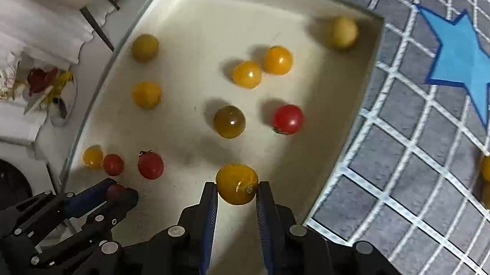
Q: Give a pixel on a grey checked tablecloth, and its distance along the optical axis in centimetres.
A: x=421, y=139, 12.1 centimeters
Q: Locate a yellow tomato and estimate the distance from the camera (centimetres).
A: x=237, y=183, 11.3 centimeters
